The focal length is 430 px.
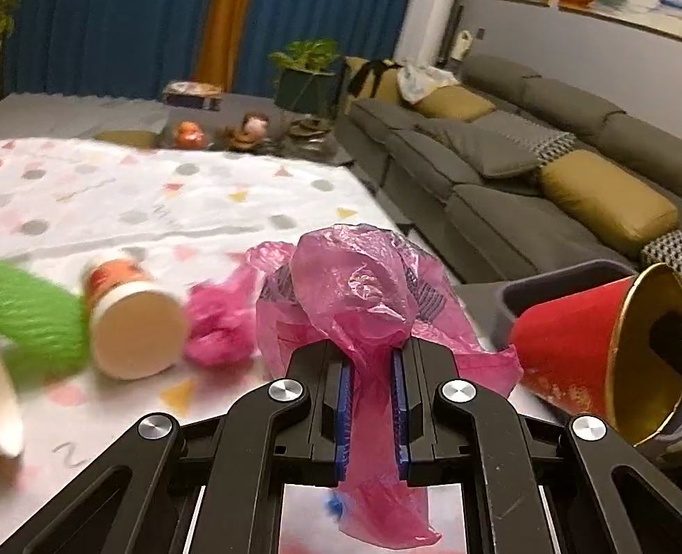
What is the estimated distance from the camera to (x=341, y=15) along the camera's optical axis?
286.4 cm

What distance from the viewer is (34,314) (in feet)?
0.718

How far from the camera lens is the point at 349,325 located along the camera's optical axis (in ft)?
0.323

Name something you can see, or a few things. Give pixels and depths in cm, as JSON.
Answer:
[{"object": "crumpled pink plastic bag", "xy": [371, 293], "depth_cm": 10.1}, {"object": "patterned desk", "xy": [101, 210], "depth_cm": 41.0}]

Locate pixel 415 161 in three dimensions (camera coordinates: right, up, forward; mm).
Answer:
(339, 529, 1866)

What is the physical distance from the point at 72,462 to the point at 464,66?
10.202 ft

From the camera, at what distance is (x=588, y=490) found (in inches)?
2.09

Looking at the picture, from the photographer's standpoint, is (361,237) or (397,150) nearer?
(361,237)

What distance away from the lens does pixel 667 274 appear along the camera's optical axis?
0.144m

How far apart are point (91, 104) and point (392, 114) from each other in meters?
2.130

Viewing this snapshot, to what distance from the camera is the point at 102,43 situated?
2.392 meters

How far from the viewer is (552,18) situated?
2056 millimetres

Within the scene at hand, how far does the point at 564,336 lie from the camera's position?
161mm

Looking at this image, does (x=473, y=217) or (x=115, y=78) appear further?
(x=115, y=78)

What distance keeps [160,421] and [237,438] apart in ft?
0.054

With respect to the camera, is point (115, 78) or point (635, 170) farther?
point (115, 78)

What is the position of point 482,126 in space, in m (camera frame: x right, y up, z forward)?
(0.758, 0.791, 2.062)

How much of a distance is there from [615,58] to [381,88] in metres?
1.519
